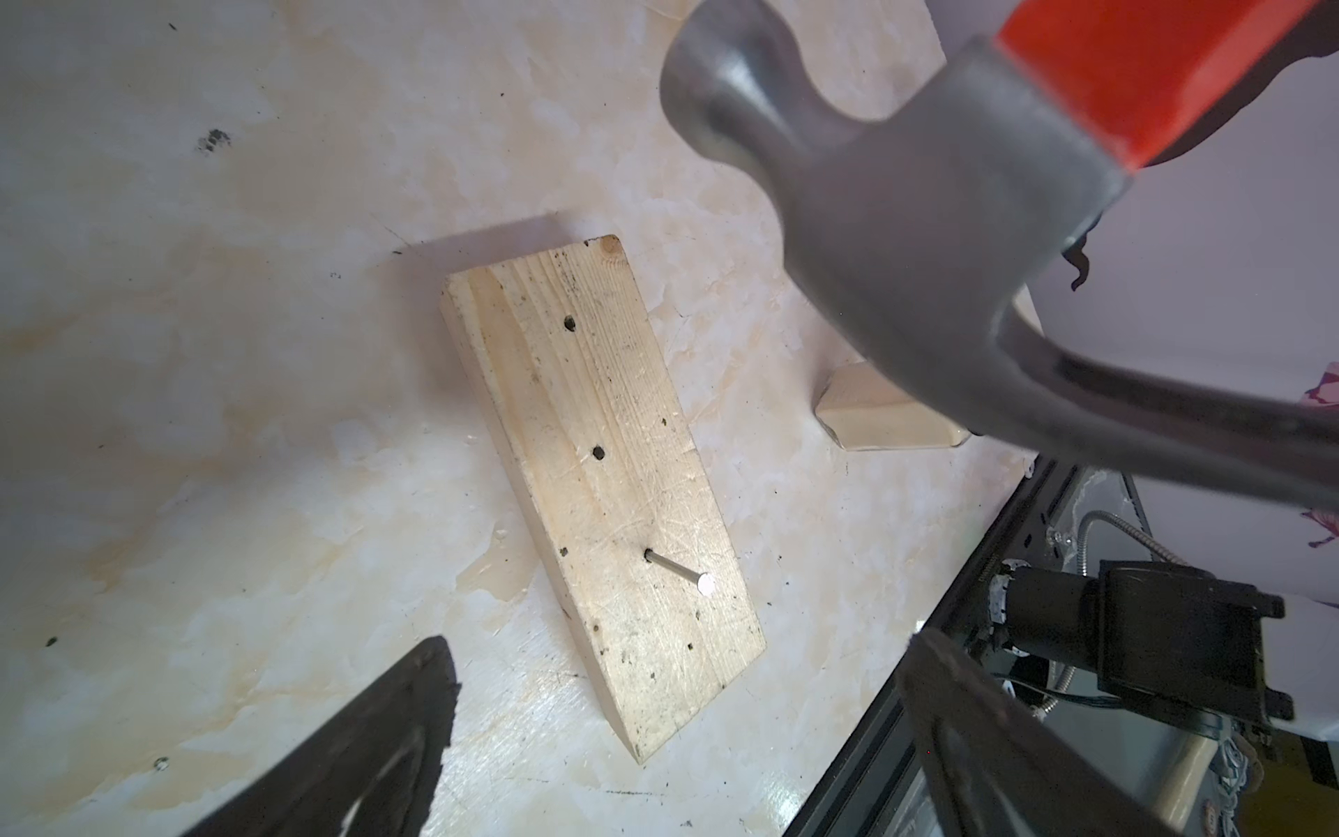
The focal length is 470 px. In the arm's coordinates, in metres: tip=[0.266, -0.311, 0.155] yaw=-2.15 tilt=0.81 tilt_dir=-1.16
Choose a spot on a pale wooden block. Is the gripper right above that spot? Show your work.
Pale wooden block: pixel (546, 315)
Spot straight below the gripper: (523, 568)
Offset right in the picture ≈ -0.005 m (measured in the arm's xy plane; from this camera angle, the point appears right of the landing spot)
Offset up in the picture ≈ 0.101 m
Picture right, in the arm's axes = (cos(yaw), sin(yaw)) = (cos(-2.15), sin(-2.15)) = (-0.547, -0.837)
Picture up, in the arm's axes = (-sin(yaw), cos(yaw)) = (0.837, -0.547)
Move = offset right × picture right + offset up × picture up = -0.005 × (-0.547, -0.837) + 0.101 × (0.837, -0.547) = (0.087, -0.051) m
Goal = tip + move = (0.266, -0.311) + (0.087, -0.051) = (0.353, -0.362) m
Distance to move = √(0.087² + (-0.051)²) = 0.101 m
Lined up (within 0.02 m)? 0.101 ≥ 0.02, so no
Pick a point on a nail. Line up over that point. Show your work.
Nail: pixel (704, 582)
Spot straight below the gripper: (523, 568)
Offset right in the picture ≈ 0.068 m
Offset up in the picture ≈ -0.005 m
Picture right, in the arm's axes = (cos(yaw), sin(yaw)) = (cos(-2.15), sin(-2.15)) = (-0.547, -0.837)
Picture up, in the arm's axes = (-sin(yaw), cos(yaw)) = (0.837, -0.547)
Move = offset right × picture right + offset up × picture up = 0.068 × (-0.547, -0.837) + (-0.005) × (0.837, -0.547) = (-0.041, -0.054) m
Goal = tip + move = (0.266, -0.311) + (-0.041, -0.054) = (0.225, -0.365) m
Distance to move = √((-0.041)² + (-0.054)²) = 0.068 m
Lined up already (within 0.02 m)? 0.068 ≥ 0.02, so no
